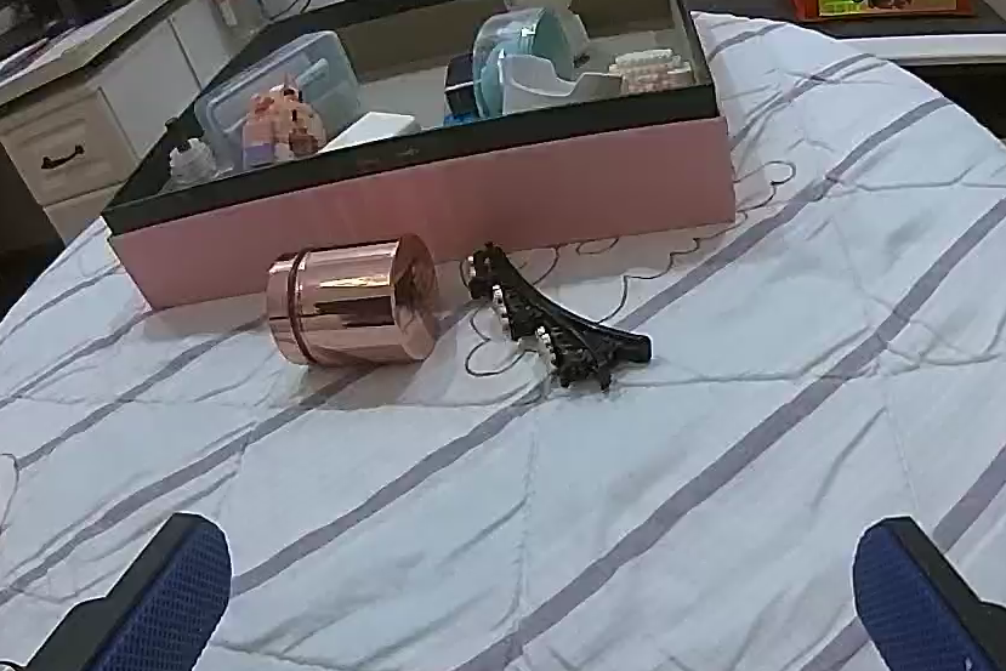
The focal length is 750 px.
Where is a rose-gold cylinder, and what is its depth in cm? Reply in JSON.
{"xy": [339, 305], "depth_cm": 25.1}
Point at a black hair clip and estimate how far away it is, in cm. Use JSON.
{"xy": [581, 348], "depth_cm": 23.9}
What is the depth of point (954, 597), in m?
0.082
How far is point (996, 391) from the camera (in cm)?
19.3
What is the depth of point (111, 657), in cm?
7.2
